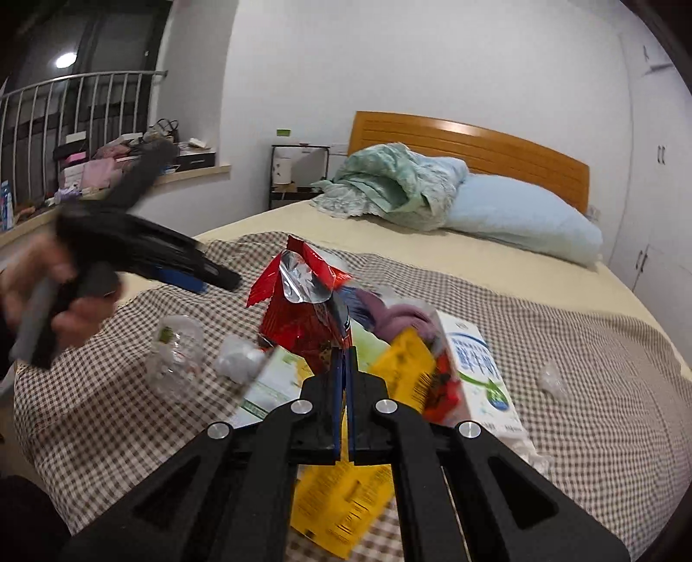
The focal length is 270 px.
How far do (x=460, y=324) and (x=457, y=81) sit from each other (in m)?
1.820

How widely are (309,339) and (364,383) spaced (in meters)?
0.042

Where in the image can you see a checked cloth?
(575, 368)

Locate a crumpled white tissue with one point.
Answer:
(236, 359)

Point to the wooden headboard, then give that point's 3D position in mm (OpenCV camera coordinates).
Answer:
(476,147), at (843, -892, 1378)

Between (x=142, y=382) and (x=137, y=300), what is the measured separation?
0.221m

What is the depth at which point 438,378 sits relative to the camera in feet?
0.724

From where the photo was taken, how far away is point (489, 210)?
95.7 cm

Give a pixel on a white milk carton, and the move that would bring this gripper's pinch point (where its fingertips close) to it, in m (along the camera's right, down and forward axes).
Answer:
[480,372], offset (0.144, 0.054, 0.117)

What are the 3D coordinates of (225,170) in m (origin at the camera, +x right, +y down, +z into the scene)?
(-0.725, -0.718, 1.402)

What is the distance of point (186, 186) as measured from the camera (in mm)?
1190

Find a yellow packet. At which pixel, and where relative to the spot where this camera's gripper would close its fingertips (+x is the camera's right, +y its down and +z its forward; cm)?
[342,497], offset (-0.2, 11.6, 2.0)

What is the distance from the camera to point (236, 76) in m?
1.154

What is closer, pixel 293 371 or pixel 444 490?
pixel 444 490

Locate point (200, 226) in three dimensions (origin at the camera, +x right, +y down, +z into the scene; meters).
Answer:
(-0.842, -0.360, 1.378)

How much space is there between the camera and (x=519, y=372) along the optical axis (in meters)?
0.338

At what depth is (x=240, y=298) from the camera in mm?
426

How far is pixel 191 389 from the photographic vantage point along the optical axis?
25.4 centimetres

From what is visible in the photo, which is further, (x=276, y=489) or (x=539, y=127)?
(x=539, y=127)

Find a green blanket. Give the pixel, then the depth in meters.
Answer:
(389,182), 0.927 meters

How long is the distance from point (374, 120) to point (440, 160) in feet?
2.910

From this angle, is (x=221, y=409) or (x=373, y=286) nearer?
(x=221, y=409)

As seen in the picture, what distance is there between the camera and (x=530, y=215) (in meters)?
0.897
